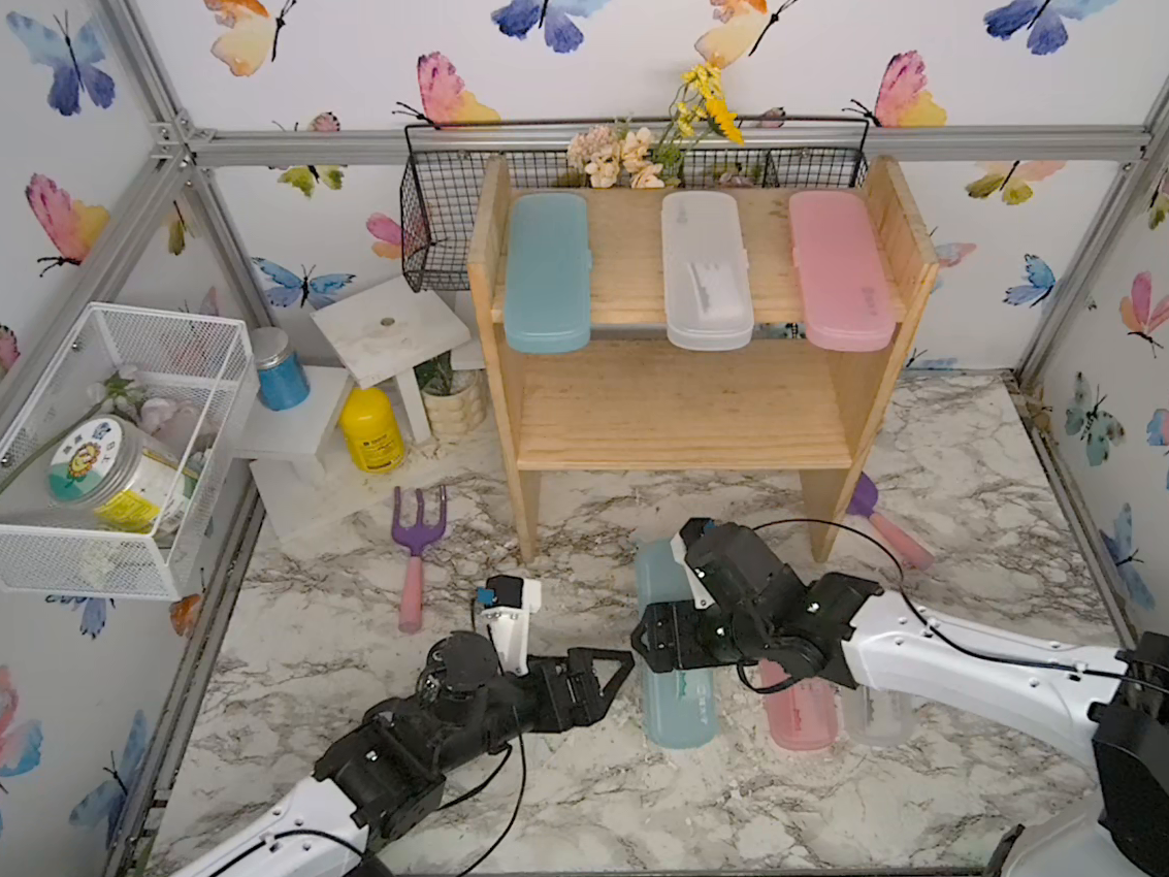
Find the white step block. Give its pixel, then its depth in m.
(304, 488), 1.080 m
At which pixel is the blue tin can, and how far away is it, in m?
(283, 380), 0.951 m
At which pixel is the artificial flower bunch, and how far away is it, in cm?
(622, 155), 82.5 cm
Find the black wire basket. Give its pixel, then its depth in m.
(439, 188), 0.978 m
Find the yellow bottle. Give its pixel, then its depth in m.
(375, 435), 1.037 m
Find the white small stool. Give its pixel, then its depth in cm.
(386, 329), 97.0 cm
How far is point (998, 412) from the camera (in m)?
1.195
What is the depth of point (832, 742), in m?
0.870
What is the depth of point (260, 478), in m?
1.093
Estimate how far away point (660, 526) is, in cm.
105.8
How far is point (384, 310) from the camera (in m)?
1.003
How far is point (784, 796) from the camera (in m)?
0.839
